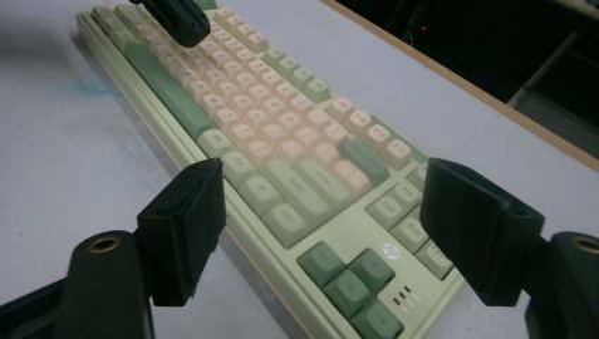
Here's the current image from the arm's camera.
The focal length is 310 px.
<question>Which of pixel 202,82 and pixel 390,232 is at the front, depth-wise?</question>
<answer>Pixel 390,232, it seems.</answer>
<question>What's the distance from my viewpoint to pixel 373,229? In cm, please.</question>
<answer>Its depth is about 18.0 cm.</answer>
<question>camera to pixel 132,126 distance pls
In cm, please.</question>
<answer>Pixel 132,126 sits about 22.4 cm away.</answer>
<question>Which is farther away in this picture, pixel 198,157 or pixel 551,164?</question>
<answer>Farther: pixel 551,164</answer>
